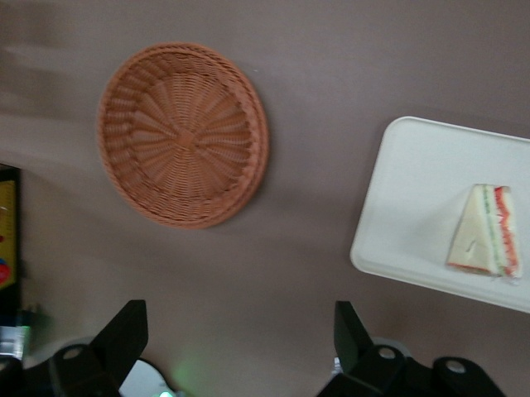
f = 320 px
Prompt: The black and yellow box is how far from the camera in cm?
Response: 66.0cm

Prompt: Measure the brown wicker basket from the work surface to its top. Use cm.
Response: 5.8cm

